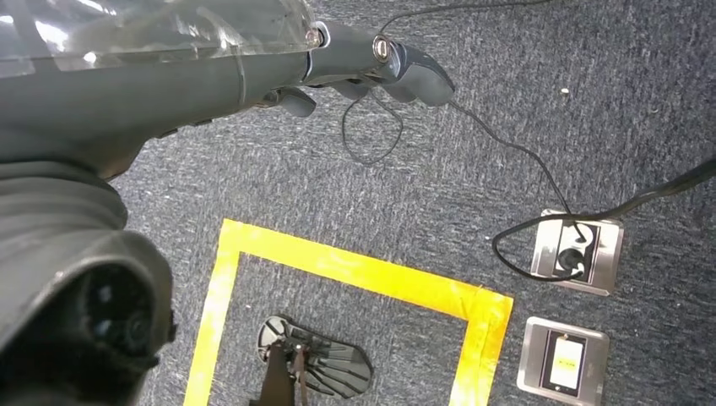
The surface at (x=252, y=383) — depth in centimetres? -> 68.9 centimeters.
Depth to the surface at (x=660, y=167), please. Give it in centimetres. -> 51.0 centimeters.
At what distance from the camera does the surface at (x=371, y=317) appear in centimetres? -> 62.1 centimeters.
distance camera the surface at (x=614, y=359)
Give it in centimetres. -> 50.8 centimeters.
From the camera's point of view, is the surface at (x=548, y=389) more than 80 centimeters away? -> Nope.
